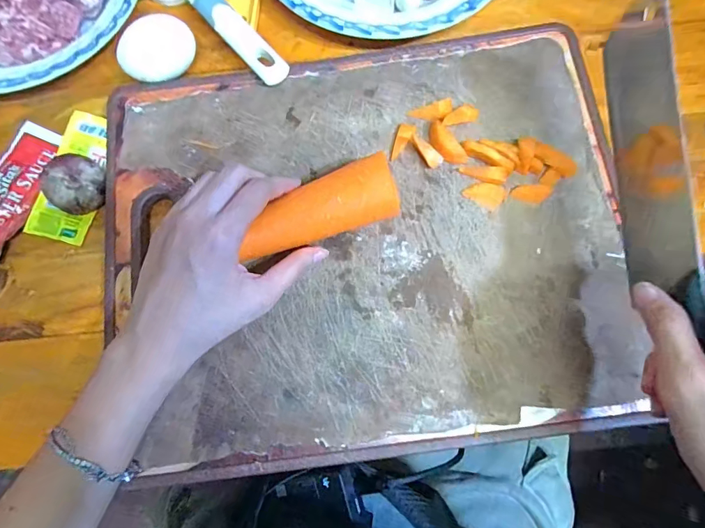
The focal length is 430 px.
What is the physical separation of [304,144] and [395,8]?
147mm

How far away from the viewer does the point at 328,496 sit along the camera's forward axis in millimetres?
363

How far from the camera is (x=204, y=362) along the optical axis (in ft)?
0.94

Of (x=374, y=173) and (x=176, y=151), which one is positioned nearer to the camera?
(x=374, y=173)

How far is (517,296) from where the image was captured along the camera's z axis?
298 mm

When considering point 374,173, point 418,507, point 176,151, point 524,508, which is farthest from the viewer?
point 524,508

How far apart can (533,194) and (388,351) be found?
0.501ft

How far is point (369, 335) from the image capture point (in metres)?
0.29

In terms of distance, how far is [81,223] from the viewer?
1.056ft

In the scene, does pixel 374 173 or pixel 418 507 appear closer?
pixel 374 173

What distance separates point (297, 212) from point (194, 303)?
8.7 centimetres

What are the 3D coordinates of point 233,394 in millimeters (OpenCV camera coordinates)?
(-78, 86, 281)

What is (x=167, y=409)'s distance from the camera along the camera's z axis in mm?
280

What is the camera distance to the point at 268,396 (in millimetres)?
281

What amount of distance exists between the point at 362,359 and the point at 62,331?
0.22 metres

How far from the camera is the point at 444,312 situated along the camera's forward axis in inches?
11.64

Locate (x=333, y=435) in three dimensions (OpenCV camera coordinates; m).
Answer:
(-0.012, 0.110, 0.276)

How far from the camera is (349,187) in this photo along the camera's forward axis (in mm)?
272

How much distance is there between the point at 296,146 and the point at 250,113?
47mm

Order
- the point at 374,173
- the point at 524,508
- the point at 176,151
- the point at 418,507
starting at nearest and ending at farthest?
the point at 374,173, the point at 176,151, the point at 418,507, the point at 524,508

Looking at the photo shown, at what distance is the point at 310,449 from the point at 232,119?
248 mm

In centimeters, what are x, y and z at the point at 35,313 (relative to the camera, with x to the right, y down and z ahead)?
(-23.4, 3.7, 30.9)

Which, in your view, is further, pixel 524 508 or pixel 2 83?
pixel 524 508
